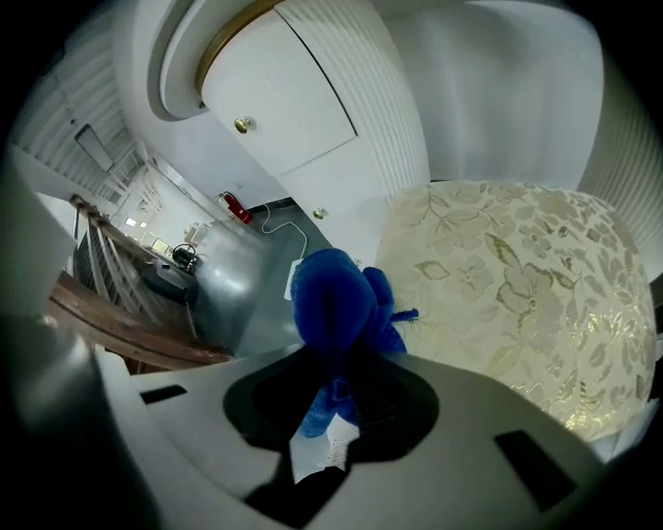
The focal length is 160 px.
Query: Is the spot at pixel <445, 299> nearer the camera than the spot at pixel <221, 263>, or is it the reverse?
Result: The spot at pixel <445, 299>
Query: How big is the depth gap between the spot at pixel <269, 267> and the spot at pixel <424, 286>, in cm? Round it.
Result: 90 centimeters
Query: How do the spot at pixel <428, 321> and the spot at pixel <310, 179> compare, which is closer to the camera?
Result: The spot at pixel <428, 321>
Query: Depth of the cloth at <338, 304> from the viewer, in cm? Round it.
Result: 9 centimeters
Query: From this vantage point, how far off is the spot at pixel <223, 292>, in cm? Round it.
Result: 116 centimeters
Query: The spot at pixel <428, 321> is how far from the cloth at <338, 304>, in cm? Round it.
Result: 6 centimeters
